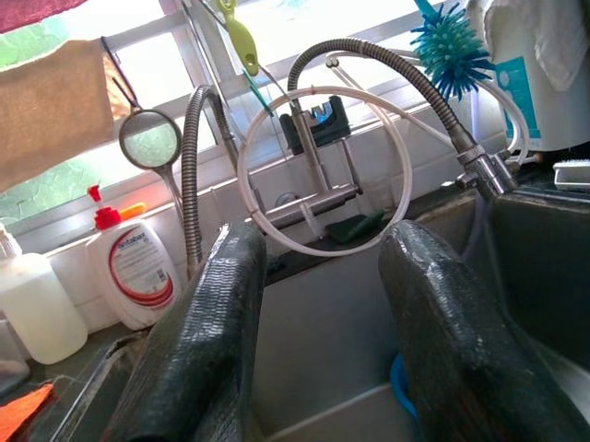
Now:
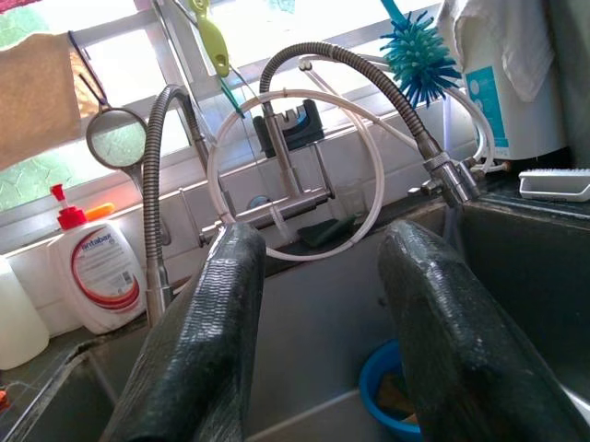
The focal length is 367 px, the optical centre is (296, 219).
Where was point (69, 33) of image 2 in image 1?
[102, 38]
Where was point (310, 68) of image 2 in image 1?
[336, 65]
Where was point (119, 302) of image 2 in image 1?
[154, 299]
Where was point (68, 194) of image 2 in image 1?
[104, 195]
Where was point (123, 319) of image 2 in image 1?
[158, 315]
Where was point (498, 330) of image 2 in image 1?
on the gripper
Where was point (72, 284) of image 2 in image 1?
[110, 281]
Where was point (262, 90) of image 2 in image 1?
[290, 88]
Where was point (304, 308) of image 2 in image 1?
[334, 304]
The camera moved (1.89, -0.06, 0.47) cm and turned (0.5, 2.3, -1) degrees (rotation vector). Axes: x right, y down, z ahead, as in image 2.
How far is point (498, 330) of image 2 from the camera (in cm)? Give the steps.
Same point in image 1: it moves with the camera, so can't triangulate
Depth by eye: about 5.9 cm
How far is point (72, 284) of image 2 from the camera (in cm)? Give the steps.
Same point in image 1: (110, 281)
Lens distortion: small
Corrected for the turn = (110, 281) rotated by (-0.5, -2.3, 1) degrees = (90, 282)
Shift in x = 90 - 72 = 18 px
Pixels from centre = 90 - 296 = -206 px
Depth = (focal length * move right - pixels from centre * move ahead) / shift = (367 * 1.89 - (-206) * 0.47) / 18 = (693.63 - (-96.82)) / 18 = 790.45 / 18 = 43.9 cm
